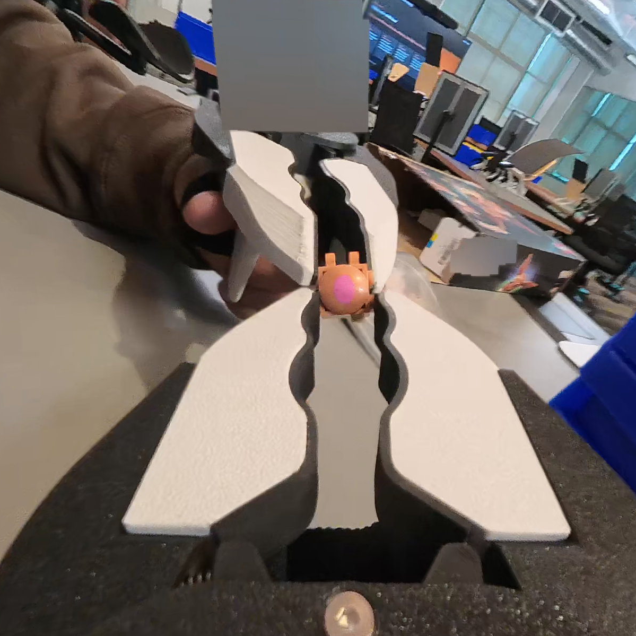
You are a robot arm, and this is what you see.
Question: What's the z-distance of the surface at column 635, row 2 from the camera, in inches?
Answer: Somewhere near 185 in.

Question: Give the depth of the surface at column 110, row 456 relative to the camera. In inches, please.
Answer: Its depth is about 3 in.

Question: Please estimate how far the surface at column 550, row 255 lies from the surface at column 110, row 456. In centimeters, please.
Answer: About 61 cm apart.

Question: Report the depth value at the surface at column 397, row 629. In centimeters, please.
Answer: The camera is 5 cm from the surface at column 397, row 629.

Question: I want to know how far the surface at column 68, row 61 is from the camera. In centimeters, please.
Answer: 29 cm from the camera.

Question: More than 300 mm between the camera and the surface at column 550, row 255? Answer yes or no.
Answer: yes

